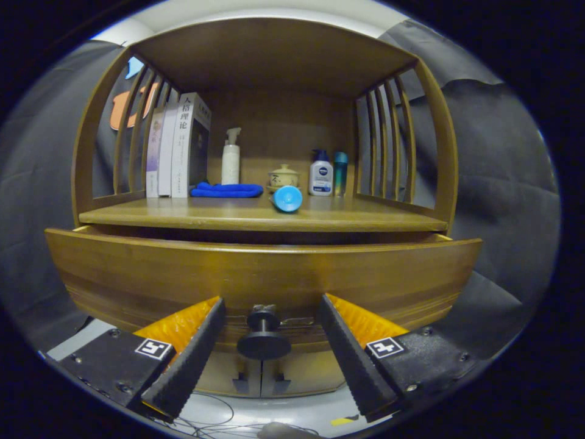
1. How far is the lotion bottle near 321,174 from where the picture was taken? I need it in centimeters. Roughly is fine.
50 cm
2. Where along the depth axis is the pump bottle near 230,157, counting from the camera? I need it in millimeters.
446 mm
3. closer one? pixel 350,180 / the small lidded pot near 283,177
the small lidded pot near 283,177
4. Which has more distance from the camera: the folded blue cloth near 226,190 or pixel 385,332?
the folded blue cloth near 226,190
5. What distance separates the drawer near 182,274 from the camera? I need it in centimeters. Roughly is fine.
13 cm
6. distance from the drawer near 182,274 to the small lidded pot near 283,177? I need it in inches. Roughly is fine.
14 in
